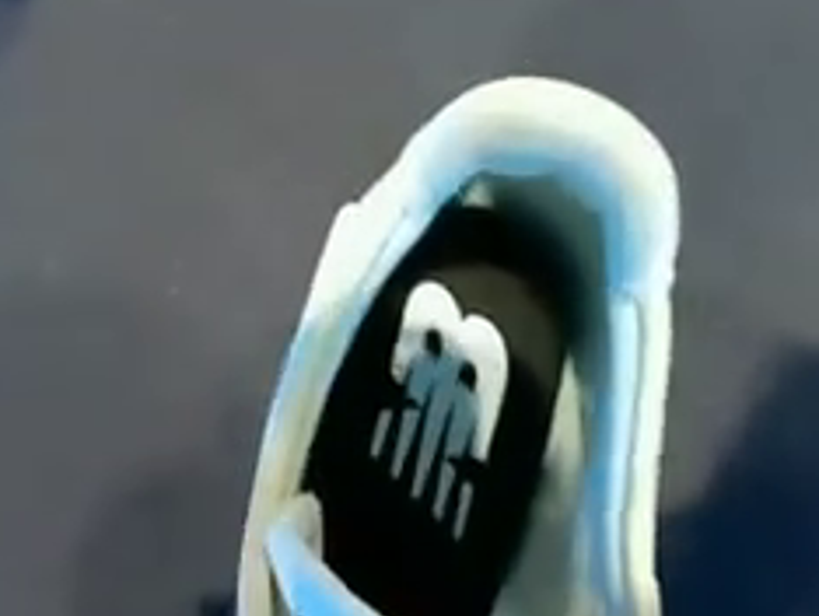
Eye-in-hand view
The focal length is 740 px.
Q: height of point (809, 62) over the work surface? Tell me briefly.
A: It's 0.0 cm up.
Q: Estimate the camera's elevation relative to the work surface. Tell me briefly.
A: It's 22.1 cm up.
